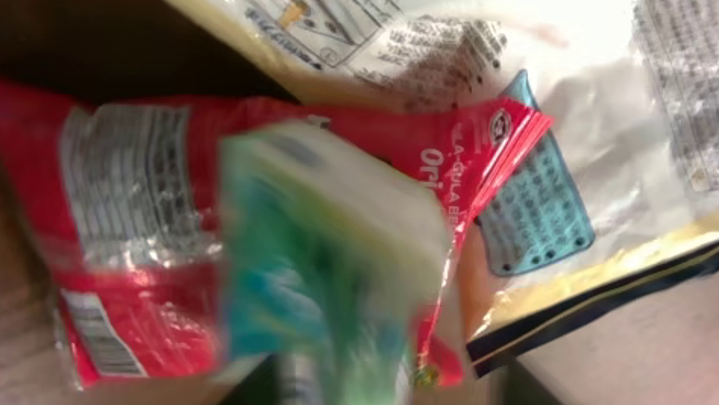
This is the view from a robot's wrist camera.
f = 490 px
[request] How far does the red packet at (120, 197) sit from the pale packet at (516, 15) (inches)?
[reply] The distance is about 4.2 in.
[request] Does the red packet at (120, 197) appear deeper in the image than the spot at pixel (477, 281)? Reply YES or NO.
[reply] NO
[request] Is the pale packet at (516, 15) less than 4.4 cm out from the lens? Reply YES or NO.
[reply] NO
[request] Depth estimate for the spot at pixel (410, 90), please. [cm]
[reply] That's 12.1 cm.
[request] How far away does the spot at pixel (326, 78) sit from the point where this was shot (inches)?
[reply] About 4.7 in from the camera.
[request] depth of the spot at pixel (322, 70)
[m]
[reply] About 0.119 m.
